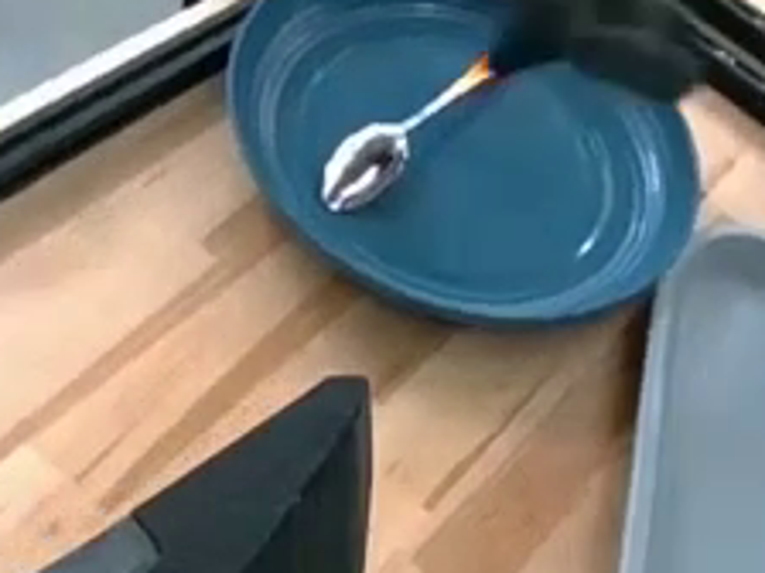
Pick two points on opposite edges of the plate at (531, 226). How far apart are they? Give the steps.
Actual size ≈ 24.8 cm
Opposite edges: (261, 3), (646, 292)
Size in the image = √((646 - 261)² + (292 - 3)²) = 481 px
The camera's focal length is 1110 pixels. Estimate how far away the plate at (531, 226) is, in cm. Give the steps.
Distance = focal length × actual size / size in the image = 1110 × 24.8 / 481 = 57.2 cm
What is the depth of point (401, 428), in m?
0.486
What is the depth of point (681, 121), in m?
0.613
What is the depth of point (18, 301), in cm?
46.4
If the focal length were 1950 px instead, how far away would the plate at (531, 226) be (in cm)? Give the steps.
Distance = focal length × actual size / size in the image = 1950 × 24.8 / 481 = 100.5 cm
